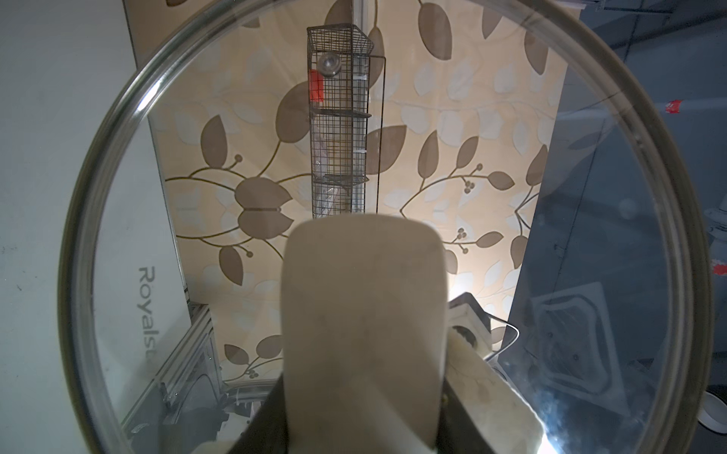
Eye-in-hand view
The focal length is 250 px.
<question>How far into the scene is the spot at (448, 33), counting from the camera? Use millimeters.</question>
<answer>Approximately 553 mm</answer>
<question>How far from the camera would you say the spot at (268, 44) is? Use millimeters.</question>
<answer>Approximately 533 mm</answer>
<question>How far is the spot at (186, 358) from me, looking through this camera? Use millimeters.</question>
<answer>Approximately 594 mm</answer>
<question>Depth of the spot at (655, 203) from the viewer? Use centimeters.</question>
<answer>Approximately 12.8 cm</answer>
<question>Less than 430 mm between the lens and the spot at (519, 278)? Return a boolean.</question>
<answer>False</answer>
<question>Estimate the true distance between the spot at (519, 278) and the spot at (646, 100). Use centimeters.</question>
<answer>Approximately 81.4 cm</answer>
